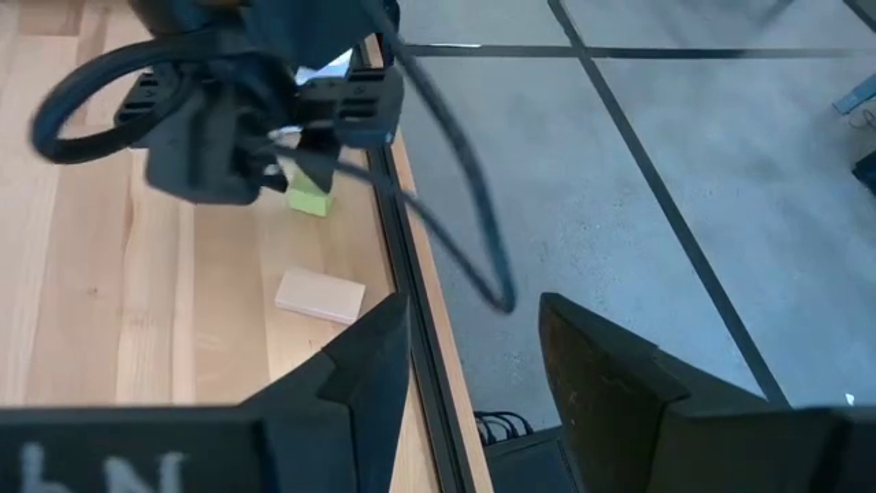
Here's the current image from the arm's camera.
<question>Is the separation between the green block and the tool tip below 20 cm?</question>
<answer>no</answer>
